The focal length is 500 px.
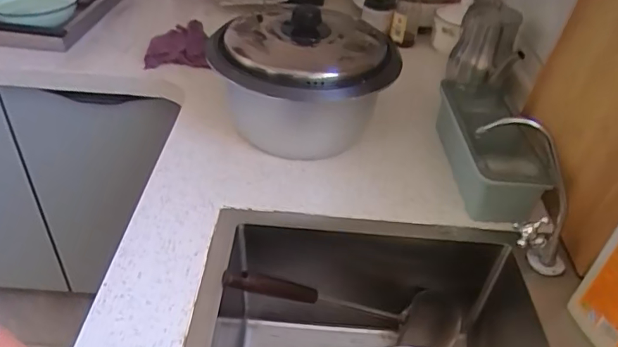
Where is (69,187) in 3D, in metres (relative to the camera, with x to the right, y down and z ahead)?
(-0.525, 0.031, 1.101)

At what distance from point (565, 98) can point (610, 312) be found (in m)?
0.290

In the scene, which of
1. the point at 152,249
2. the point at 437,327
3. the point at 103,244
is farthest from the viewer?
the point at 103,244

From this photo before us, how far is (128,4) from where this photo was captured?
1.106 m

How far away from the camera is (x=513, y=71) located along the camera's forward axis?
859mm

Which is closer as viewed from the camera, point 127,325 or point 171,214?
point 127,325

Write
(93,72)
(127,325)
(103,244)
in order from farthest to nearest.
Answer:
(103,244) > (93,72) > (127,325)

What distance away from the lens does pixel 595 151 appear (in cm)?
58.5

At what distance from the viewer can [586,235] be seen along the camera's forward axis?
0.567 metres

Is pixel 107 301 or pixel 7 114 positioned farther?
pixel 7 114

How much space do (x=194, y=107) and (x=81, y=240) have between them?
55.4cm

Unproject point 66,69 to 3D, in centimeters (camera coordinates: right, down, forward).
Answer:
(-43.3, -18.6, 89.4)

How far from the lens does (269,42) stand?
708 mm

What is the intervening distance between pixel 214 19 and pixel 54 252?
2.218 feet

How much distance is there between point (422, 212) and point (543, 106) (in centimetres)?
23.2

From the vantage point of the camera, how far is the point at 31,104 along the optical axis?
971 millimetres

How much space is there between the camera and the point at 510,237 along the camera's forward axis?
2.110 ft

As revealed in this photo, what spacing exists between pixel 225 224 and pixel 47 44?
0.555 m

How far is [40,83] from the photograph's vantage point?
0.889 meters

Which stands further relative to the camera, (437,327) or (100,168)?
(100,168)

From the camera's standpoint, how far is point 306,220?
65.4 centimetres

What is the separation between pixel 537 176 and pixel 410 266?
22.0cm

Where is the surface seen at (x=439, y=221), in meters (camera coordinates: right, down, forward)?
(0.169, 0.062, 0.651)
